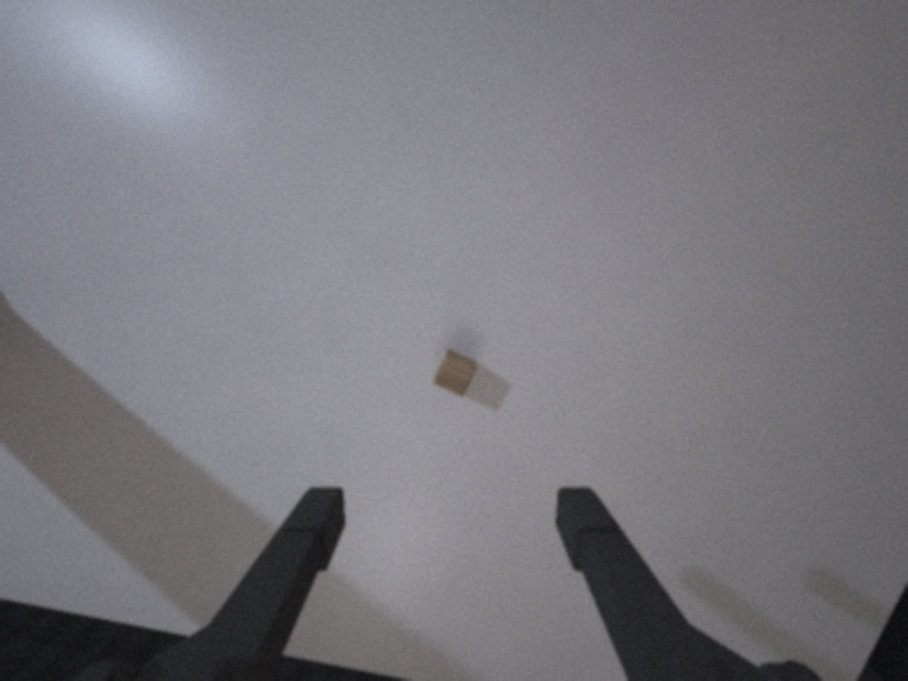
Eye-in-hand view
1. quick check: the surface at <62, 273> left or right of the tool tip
Left
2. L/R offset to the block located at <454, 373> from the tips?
2 mm right
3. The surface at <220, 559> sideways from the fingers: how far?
170 mm left
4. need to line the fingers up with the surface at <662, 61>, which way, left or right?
Right
